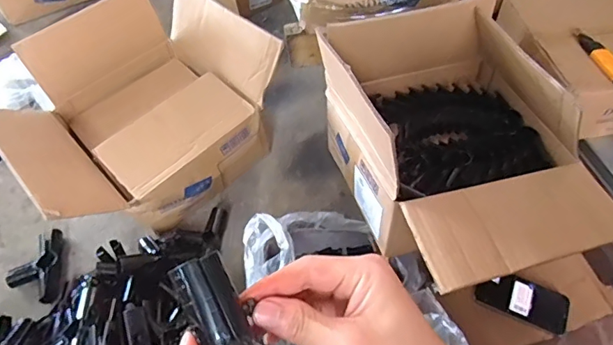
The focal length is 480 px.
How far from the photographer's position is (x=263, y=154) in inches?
41.06

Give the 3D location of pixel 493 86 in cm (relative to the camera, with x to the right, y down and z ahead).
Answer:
(35.2, -16.3, 88.4)

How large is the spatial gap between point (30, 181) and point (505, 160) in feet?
2.479

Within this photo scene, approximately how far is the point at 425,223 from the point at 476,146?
22.1cm

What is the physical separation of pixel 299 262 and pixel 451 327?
0.450 metres

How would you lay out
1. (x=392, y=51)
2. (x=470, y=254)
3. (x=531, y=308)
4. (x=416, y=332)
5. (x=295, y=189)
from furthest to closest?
(x=295, y=189), (x=392, y=51), (x=531, y=308), (x=470, y=254), (x=416, y=332)

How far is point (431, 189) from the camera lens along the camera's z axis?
73.6 cm

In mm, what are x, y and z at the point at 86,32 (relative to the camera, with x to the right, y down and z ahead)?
(-440, -283, 977)

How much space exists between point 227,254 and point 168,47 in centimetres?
48.5

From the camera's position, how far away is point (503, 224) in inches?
25.91

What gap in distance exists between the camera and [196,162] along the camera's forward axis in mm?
892

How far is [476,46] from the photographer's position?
2.874ft

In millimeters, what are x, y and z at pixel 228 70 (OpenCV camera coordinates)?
(-154, -202, 953)

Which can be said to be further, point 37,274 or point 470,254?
point 37,274

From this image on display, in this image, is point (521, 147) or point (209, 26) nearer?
point (521, 147)

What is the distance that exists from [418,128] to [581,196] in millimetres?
280

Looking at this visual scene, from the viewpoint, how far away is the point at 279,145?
3.429ft

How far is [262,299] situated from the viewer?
11.76 inches

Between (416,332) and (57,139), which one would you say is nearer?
(416,332)

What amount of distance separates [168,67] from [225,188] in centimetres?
32.5

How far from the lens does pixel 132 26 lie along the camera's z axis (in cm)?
101.9

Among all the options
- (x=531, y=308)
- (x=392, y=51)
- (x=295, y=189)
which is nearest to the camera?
(x=531, y=308)

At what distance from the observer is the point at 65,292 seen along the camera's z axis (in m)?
0.861
